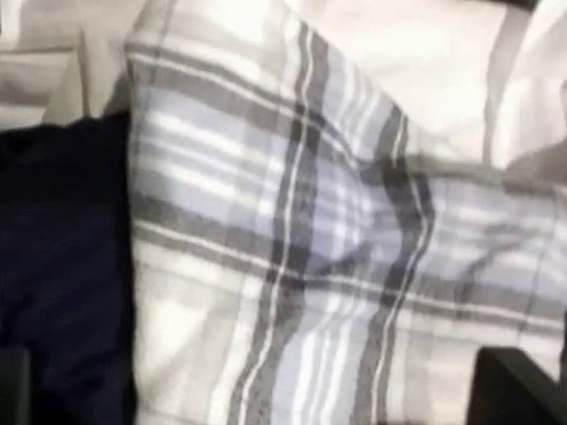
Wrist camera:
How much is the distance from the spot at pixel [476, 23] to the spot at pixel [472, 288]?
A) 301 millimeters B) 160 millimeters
B) 160 millimeters
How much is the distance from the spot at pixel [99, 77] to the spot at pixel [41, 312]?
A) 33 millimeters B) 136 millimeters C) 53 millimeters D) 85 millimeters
B) 136 millimeters
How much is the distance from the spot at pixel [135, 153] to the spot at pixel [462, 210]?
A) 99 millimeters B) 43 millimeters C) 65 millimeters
A) 99 millimeters
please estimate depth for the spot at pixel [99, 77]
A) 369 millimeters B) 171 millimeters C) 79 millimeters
A) 369 millimeters
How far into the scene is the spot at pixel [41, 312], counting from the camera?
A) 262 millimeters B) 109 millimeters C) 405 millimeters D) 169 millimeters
A) 262 millimeters
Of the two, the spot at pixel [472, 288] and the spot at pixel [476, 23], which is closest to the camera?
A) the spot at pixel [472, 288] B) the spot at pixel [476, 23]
A) the spot at pixel [472, 288]
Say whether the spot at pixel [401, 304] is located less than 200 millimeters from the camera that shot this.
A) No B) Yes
A) No
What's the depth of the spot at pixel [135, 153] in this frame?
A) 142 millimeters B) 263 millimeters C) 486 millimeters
B) 263 millimeters
